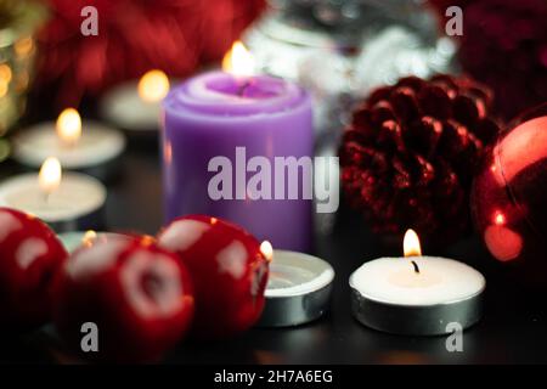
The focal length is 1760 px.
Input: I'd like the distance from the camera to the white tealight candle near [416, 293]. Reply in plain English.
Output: Depth: 51.9 centimetres.
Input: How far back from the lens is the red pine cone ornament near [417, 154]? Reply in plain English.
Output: Somewhere near 54.6 centimetres.
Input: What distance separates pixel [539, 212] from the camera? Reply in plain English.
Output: I'd estimate 51.3 centimetres.
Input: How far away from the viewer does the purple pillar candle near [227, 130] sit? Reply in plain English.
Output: Close to 54.9 centimetres.
